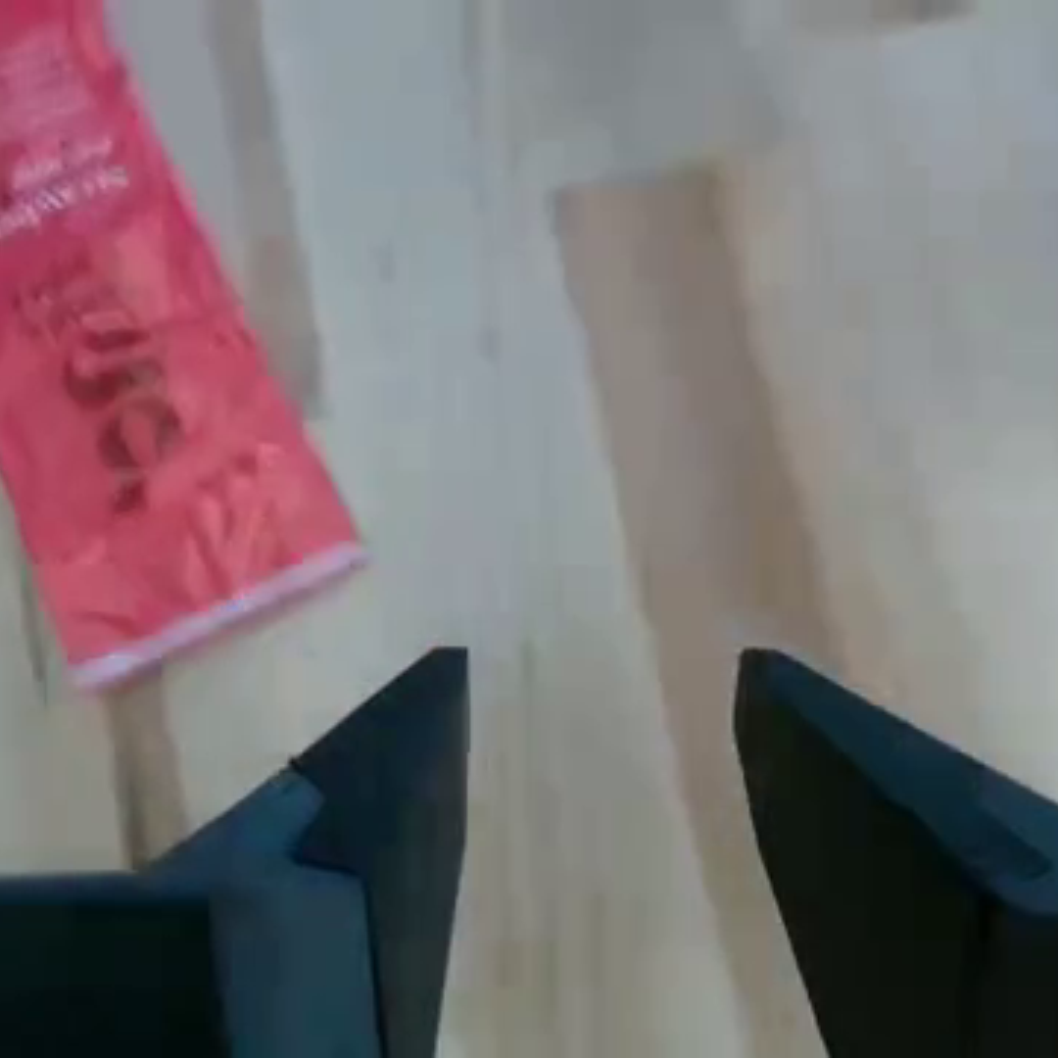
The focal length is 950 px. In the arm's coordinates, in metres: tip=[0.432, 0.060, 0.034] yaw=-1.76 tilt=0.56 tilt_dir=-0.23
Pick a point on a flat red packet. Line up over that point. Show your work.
Flat red packet: pixel (83, 383)
Going straight down, the gripper lands at: (595, 704)
Gap right in the image ~ -0.085 m
Gap up in the image ~ 0.051 m
Image right, in the arm's axes = (cos(yaw), sin(yaw)) = (cos(-1.76), sin(-1.76)) = (-0.188, -0.982)
Image up, in the arm's axes = (-sin(yaw), cos(yaw)) = (0.982, -0.188)
Move = gap right * image right + gap up * image up = -0.085 * (-0.188, -0.982) + 0.051 * (0.982, -0.188) = (0.066, 0.074) m
Goal = tip + move = (0.432, 0.060) + (0.066, 0.074) = (0.498, 0.134) m
Distance to move = sqrt(0.066**2 + 0.074**2) = 0.099 m
Lined up before the move (within 0.02 m)? 0.099 >= 0.02, so no
